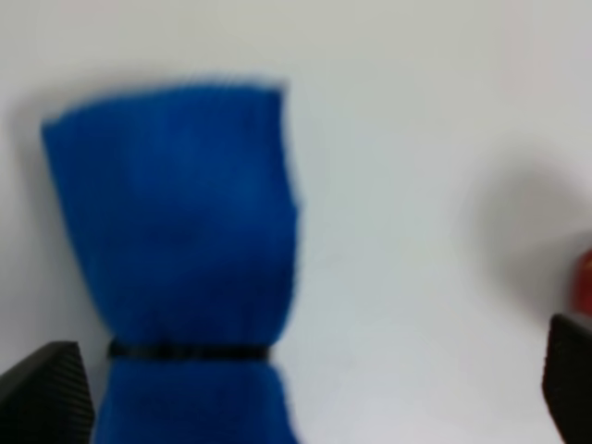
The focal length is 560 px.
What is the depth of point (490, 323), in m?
0.26
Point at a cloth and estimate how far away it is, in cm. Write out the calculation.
Position in the image: (177, 232)
Endpoints: (87, 283), (295, 258)
Apparent size = √((295 − 87)² + (283 − 258)²) = 209 px
True size ≈ 7.6 cm
Distance from the camera = focal length × true size / apparent size = 560 × 7.6 / 209 = 20.4 cm
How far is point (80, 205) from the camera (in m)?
0.19
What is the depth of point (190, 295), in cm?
20.0
